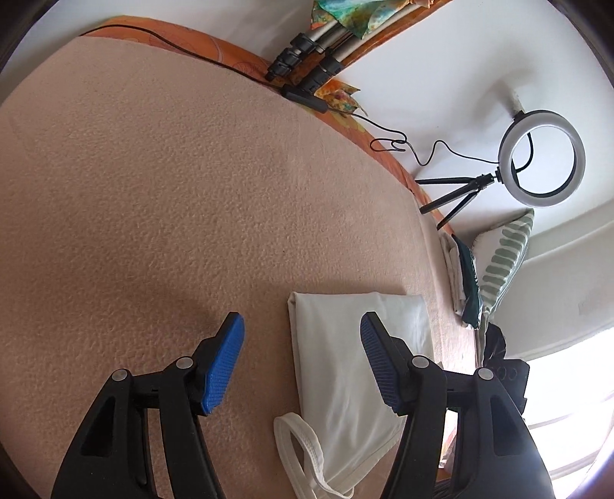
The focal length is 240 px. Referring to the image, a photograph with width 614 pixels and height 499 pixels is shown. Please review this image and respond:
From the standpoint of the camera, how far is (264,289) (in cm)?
14.8

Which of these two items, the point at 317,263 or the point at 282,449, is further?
the point at 317,263

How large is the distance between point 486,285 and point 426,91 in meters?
0.857

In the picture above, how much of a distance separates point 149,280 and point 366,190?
10.52 inches

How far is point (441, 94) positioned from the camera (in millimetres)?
298

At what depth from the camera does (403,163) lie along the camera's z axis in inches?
19.38

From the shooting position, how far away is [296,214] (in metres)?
0.190

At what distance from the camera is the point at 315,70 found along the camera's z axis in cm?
23.5

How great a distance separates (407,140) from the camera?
0.421 m

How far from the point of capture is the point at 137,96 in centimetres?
11.6

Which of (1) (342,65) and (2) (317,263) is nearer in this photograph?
(2) (317,263)

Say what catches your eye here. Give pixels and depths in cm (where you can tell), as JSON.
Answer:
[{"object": "ring light", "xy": [540, 157]}, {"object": "beige blanket", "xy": [152, 192], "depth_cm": 11.5}, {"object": "black cable", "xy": [215, 63]}]

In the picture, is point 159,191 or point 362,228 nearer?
point 159,191

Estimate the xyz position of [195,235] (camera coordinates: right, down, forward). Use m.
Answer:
(-0.064, -0.011, 0.128)

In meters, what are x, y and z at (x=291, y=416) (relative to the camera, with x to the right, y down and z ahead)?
(-0.007, 0.095, 0.115)

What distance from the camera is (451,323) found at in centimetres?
42.3

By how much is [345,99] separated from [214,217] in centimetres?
30.3

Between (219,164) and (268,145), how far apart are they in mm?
59
